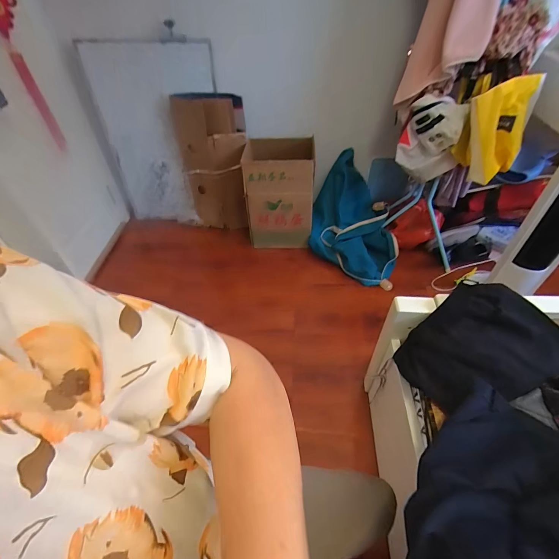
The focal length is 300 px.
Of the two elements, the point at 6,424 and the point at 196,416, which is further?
the point at 196,416

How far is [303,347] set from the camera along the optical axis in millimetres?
1210

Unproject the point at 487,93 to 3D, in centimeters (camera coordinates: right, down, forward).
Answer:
(70.7, -63.2, 103.5)

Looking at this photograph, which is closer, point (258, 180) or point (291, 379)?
point (291, 379)

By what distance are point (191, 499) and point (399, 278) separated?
4.400ft

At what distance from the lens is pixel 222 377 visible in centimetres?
25.3

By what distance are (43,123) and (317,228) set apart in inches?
56.43

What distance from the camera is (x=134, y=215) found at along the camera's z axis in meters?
1.927

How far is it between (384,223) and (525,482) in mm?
1190

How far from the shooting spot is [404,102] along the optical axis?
46.31 inches

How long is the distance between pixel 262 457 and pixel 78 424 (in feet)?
0.406

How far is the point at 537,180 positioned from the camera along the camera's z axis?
1.398 metres

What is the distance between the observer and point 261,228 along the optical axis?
1547 millimetres

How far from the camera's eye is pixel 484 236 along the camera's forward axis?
5.106ft

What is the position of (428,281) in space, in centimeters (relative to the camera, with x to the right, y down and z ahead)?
(68.6, 1.0, 140.1)

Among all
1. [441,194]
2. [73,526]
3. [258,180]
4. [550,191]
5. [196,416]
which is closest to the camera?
[73,526]

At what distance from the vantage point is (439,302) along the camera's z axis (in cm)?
74.6

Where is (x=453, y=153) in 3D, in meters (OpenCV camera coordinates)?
(0.689, -0.497, 1.204)

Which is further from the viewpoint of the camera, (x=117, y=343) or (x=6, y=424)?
(x=117, y=343)

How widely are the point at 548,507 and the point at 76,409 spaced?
0.646m

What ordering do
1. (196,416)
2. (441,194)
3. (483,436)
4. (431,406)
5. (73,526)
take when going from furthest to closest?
1. (441,194)
2. (431,406)
3. (483,436)
4. (196,416)
5. (73,526)

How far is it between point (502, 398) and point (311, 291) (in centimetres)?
89.6

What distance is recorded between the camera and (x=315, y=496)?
18.75 inches
